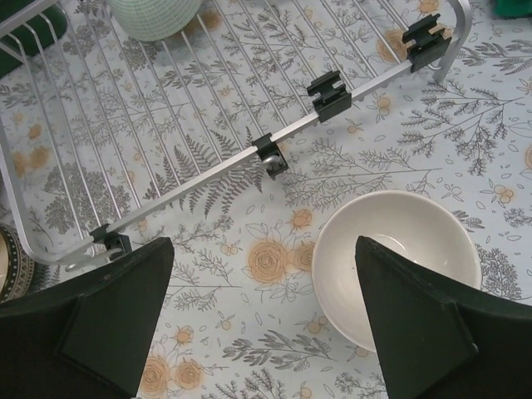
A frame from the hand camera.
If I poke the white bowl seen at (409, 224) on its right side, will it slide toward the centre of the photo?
Yes.
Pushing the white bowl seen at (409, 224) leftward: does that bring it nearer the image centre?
Yes.
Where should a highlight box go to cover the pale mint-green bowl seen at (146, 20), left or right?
Left.
